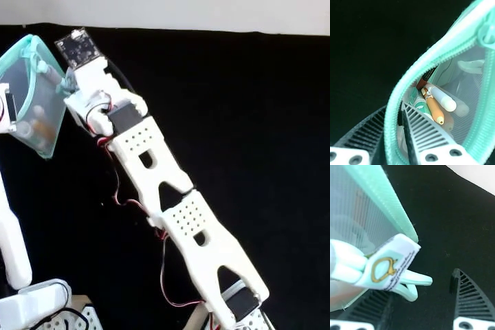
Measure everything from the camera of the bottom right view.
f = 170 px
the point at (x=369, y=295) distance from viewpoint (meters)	0.100
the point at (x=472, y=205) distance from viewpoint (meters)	0.295
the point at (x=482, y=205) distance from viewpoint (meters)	0.293
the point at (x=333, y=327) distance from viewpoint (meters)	0.073
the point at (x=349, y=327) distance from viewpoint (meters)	0.072
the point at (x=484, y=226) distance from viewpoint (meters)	0.269
